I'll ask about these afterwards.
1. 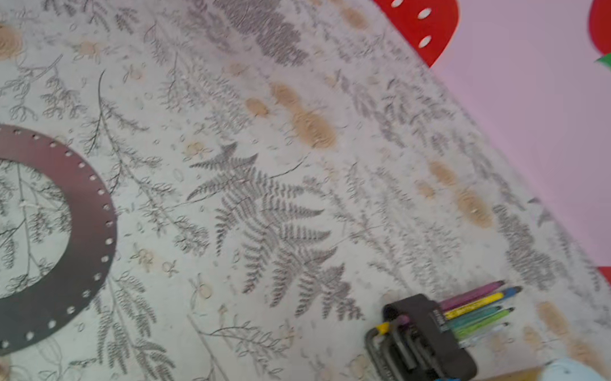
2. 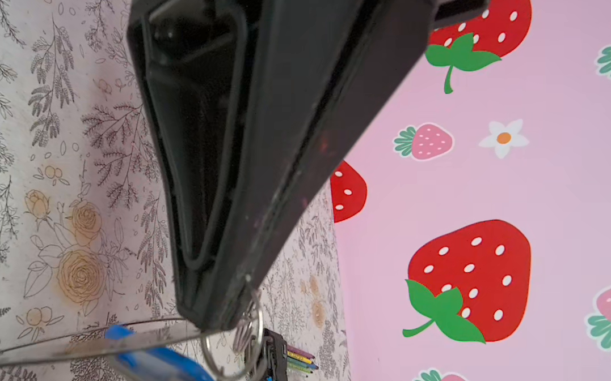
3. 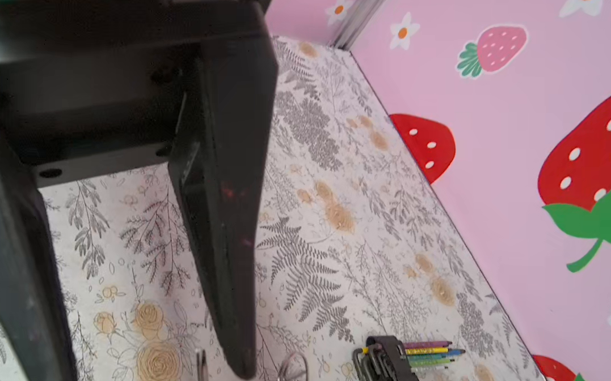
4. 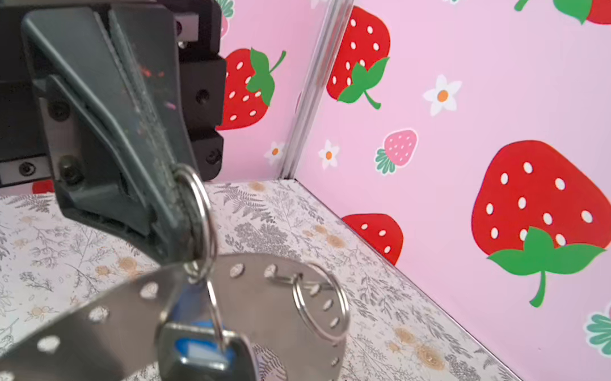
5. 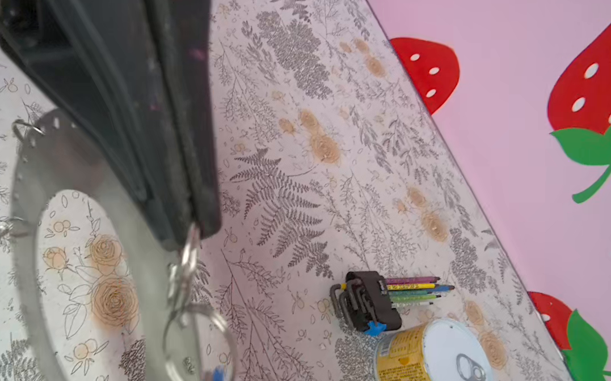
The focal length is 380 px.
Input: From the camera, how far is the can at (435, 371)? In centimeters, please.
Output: 34.3 cm
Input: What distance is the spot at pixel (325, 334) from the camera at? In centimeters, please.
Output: 37.1 cm
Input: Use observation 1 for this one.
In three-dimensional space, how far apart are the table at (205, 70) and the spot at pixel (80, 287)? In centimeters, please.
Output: 21.3 cm
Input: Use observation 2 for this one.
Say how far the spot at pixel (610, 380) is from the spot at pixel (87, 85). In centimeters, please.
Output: 70.3 cm
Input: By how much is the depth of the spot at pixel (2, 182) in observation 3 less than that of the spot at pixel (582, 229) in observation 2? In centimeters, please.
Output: 58.0 cm
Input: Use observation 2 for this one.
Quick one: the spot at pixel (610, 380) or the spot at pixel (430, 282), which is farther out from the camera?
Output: the spot at pixel (430, 282)
